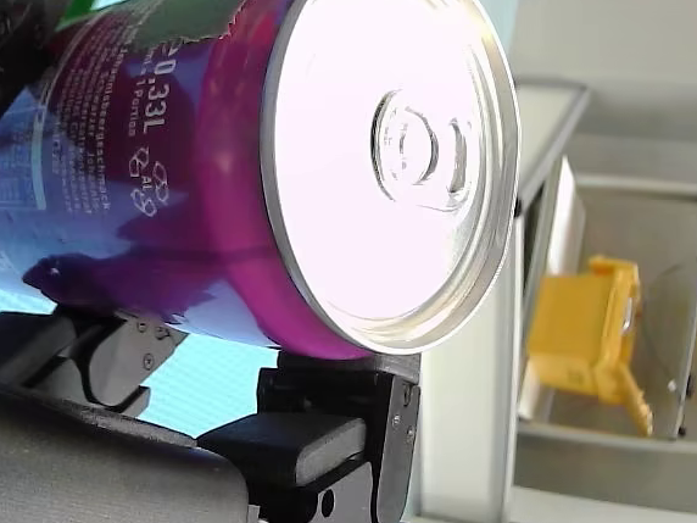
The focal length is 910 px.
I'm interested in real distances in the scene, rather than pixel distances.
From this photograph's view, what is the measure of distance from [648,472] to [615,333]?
0.841 ft

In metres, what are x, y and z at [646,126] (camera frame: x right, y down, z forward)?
(0.504, -0.224, 1.391)

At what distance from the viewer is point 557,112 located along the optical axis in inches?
51.70

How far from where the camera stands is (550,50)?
137.7 centimetres

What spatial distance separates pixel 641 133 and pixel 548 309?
358 mm

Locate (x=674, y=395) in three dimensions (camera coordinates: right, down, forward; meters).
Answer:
(0.549, 0.232, 1.362)

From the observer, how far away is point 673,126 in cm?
138.4

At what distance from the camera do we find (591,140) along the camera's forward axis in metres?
1.421

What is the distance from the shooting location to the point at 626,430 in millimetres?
1358

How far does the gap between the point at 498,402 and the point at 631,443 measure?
28.1 cm

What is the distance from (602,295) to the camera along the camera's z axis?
4.250 feet

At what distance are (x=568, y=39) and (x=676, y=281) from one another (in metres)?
0.443

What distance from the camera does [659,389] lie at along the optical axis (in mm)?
1375

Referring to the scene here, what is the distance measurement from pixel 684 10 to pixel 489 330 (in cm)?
64.3

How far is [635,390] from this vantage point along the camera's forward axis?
4.321ft

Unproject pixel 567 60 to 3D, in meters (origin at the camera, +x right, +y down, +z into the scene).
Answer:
(0.358, -0.326, 1.366)

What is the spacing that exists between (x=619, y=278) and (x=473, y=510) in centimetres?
43.0

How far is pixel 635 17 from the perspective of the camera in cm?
133.1
